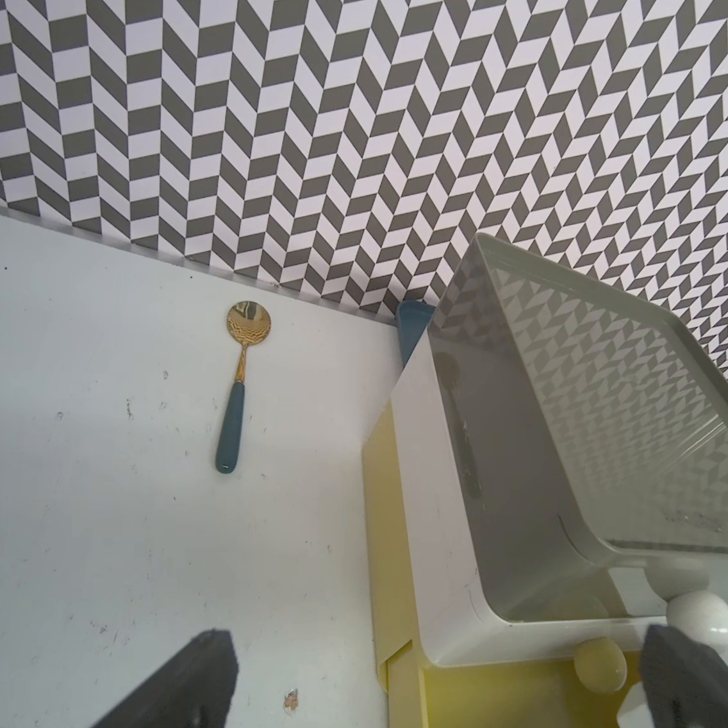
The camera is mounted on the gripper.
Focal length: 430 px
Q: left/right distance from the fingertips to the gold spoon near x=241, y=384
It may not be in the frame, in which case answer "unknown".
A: left: 158mm
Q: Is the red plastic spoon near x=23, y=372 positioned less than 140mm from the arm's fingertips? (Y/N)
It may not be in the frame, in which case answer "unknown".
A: unknown
